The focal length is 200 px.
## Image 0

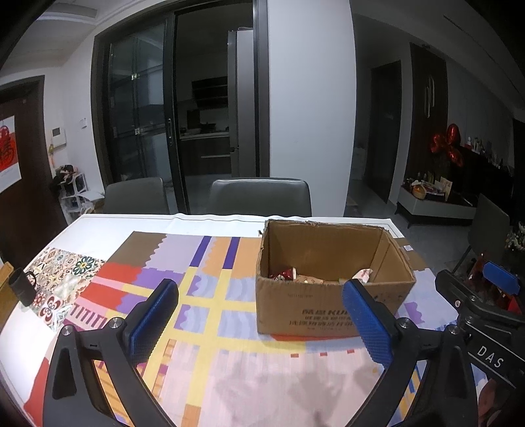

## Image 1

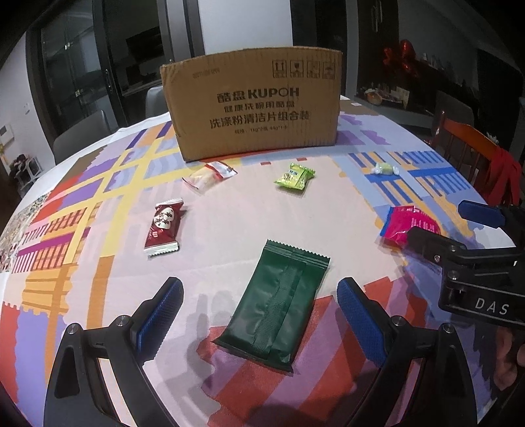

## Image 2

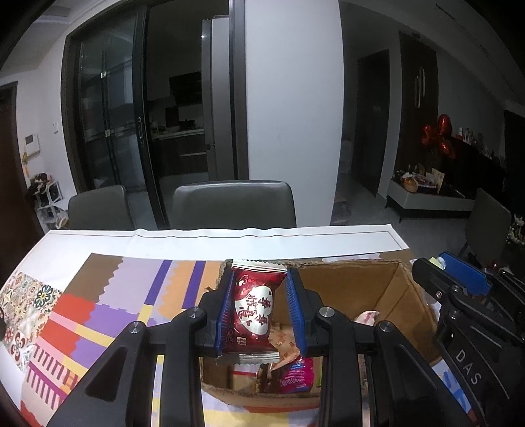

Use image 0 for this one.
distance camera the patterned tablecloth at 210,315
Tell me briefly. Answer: 36 centimeters.
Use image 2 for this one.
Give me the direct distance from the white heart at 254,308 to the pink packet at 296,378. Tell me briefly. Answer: Approximately 19 centimeters.
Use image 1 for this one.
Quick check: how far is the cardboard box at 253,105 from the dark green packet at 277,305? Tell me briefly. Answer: Looks like 23 centimeters.
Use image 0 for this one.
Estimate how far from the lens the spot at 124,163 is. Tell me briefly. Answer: Looks like 150 centimeters.
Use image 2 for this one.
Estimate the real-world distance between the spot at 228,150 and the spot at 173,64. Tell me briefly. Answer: Approximately 259 centimeters.
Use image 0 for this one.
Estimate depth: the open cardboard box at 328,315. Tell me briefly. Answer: 26 centimeters, roughly.
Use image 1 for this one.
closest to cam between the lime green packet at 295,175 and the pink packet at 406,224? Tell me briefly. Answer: Looks like the pink packet.
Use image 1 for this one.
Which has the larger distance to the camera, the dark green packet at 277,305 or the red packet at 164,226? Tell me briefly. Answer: The red packet is deeper.
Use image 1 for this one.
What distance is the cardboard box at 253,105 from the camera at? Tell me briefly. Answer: The cardboard box at 253,105 sits about 23 centimeters away.
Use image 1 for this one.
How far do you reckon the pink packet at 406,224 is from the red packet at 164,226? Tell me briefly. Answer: Estimated: 22 centimeters.
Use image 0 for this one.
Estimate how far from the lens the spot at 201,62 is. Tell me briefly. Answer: I'd estimate 250 centimeters.
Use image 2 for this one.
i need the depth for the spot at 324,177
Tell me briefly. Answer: Approximately 128 centimeters.
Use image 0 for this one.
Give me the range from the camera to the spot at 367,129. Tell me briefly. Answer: That's 293 centimeters.
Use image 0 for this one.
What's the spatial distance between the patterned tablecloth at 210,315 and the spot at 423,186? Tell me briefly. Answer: I get 247 centimeters.
